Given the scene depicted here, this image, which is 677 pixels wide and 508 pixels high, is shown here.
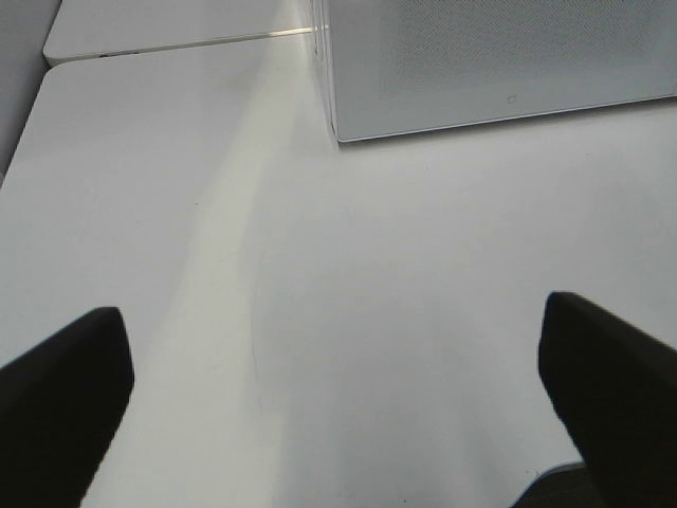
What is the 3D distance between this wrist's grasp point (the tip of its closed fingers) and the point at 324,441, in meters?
0.255

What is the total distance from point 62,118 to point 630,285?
2.022 ft

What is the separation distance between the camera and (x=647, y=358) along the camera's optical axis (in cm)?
8.8

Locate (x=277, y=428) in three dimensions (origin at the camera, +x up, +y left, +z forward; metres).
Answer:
(-0.135, 0.040, 0.359)

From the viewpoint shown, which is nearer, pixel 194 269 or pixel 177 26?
pixel 194 269

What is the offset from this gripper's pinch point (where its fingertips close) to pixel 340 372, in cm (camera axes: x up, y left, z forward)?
(-7.1, -0.3, 26.2)

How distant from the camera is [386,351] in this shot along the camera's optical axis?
390mm

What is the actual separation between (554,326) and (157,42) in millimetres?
730

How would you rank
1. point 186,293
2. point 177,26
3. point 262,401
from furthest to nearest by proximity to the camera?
1. point 177,26
2. point 186,293
3. point 262,401

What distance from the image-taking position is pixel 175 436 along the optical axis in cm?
36.1

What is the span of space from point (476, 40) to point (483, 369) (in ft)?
0.911

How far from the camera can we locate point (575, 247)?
1.443 ft

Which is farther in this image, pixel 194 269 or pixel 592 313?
pixel 194 269

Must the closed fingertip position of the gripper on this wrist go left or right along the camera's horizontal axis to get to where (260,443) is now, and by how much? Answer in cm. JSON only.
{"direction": "left", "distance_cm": 5.1}

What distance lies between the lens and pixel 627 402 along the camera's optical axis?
0.295ft

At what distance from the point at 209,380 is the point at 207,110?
33.9cm

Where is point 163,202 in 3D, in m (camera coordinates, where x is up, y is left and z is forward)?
(0.028, 0.170, 0.514)

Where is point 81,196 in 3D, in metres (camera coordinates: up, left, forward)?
(0.035, 0.256, 0.528)

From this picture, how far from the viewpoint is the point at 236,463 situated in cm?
34.6

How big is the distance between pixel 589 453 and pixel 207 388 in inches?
12.65

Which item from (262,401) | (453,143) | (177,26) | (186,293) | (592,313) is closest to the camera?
(592,313)

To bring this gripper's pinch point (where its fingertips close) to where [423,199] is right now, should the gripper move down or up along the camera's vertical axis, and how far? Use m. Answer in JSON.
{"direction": "up", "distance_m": 0.061}

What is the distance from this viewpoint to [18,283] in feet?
1.509

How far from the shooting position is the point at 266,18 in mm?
743

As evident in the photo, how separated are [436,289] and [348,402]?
117mm

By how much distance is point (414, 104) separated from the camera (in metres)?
0.501

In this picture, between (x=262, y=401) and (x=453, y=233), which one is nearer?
(x=262, y=401)
